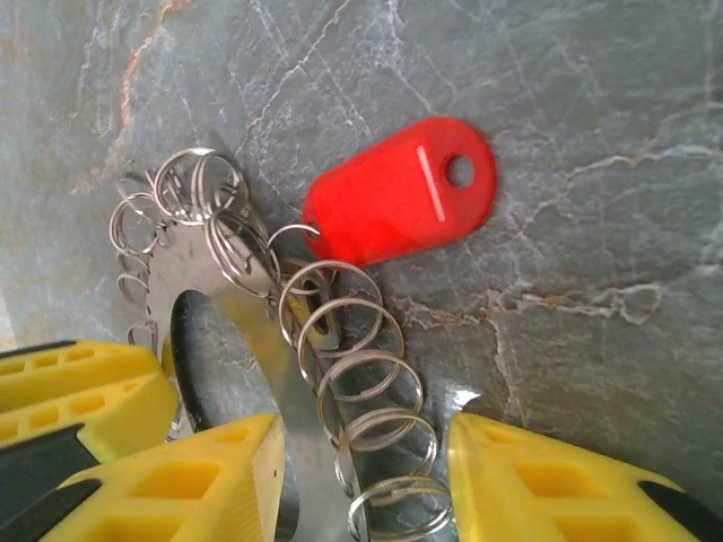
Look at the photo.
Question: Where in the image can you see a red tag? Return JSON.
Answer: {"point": [395, 203]}

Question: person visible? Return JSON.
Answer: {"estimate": false}

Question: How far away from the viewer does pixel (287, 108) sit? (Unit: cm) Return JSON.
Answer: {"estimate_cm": 10.4}

